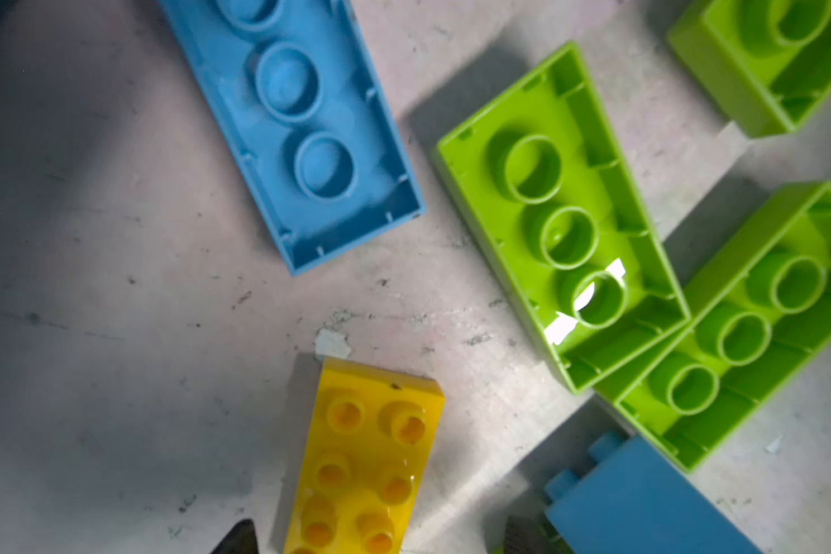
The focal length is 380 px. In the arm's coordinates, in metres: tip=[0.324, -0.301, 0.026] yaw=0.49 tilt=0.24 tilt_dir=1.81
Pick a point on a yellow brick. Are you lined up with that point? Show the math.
Yellow brick: at (363, 474)
Going straight down, the gripper lands at: (376, 529)
Error right in the image ≈ -0.003 m
Error up in the image ≈ 0.013 m
Image right, in the arm's axes = (cos(yaw), sin(yaw)) = (cos(0.49), sin(0.49)) = (0.882, 0.471)
Image up, in the arm's axes = (-sin(yaw), cos(yaw)) = (-0.471, 0.882)
Move = error right × image right + error up × image up = -0.003 × (0.882, 0.471) + 0.013 × (-0.471, 0.882) = (-0.009, 0.010) m
Target = tip + move = (0.324, -0.301) + (-0.009, 0.010) = (0.315, -0.291) m
Distance to move = √((-0.009)² + 0.010²) = 0.013 m
Lined up (within 0.02 m)? 0.013 < 0.02, so yes
